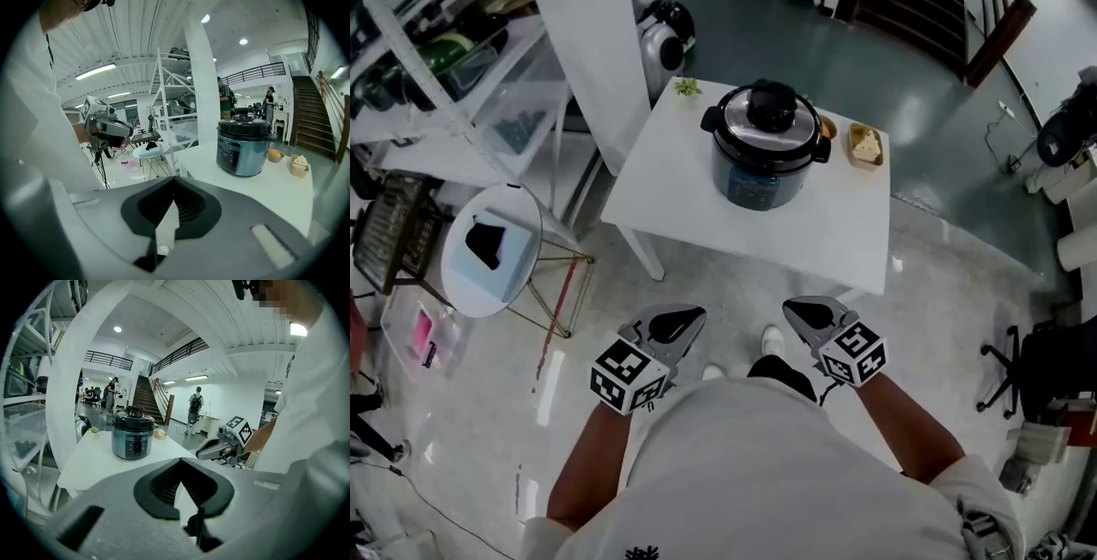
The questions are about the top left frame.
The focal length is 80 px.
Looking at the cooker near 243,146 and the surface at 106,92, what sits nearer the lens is the cooker near 243,146.
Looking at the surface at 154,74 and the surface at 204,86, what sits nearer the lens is the surface at 204,86.
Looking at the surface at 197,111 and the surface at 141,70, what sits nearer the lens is the surface at 197,111.
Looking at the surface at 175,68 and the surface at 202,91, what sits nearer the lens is the surface at 202,91.
